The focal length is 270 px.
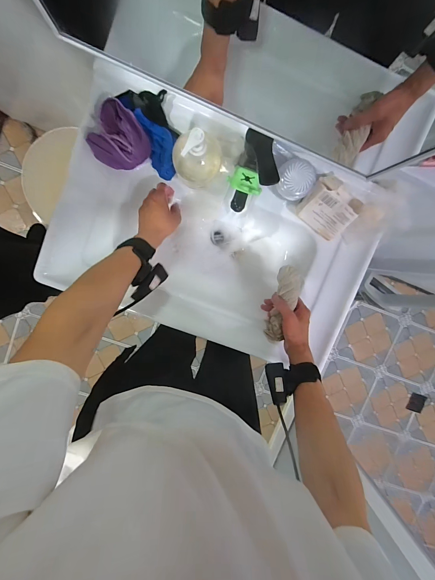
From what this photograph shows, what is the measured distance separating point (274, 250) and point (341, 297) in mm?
177

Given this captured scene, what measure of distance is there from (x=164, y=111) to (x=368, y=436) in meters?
1.77

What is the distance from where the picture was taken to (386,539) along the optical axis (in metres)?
0.70

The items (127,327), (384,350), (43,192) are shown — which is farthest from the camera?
(384,350)

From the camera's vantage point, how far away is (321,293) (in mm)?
577

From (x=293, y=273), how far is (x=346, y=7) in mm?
609

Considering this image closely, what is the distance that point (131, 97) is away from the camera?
1.553 ft

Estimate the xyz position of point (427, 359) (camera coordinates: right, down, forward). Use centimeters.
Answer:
(114.3, 37.8, 149.1)

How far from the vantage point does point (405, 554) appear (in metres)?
0.66

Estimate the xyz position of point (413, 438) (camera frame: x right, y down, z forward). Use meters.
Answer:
(1.083, 0.822, 1.514)

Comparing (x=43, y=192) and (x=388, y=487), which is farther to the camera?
(x=388, y=487)

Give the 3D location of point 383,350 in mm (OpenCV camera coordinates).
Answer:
(884, 320, 1460)

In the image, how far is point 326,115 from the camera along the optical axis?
581 mm

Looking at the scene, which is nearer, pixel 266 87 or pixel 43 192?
pixel 266 87

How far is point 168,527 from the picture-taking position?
0.599ft

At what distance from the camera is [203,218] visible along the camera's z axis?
2.041ft

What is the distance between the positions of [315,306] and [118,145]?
0.48 metres

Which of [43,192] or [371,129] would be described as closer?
[371,129]

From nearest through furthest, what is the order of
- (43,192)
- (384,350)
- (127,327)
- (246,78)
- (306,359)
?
1. (306,359)
2. (246,78)
3. (43,192)
4. (127,327)
5. (384,350)

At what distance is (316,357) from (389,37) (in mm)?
676

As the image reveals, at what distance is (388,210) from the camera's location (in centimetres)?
53.0

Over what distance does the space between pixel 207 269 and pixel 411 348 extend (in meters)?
1.40

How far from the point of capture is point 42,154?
0.81 meters
